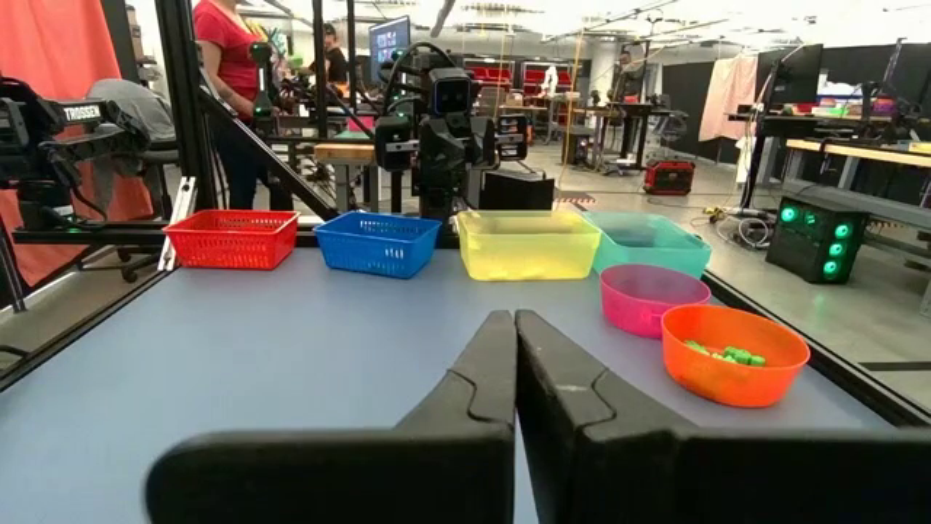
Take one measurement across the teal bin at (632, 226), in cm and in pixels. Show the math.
Actual span ≈ 13.5 cm
Edge pixels: (601, 242), (709, 247)
Span in pixels = √((709 − 601)² + (247 − 242)²) = 108 px
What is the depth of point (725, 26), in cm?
452.3
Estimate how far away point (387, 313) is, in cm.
53.1
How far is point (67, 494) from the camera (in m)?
0.287
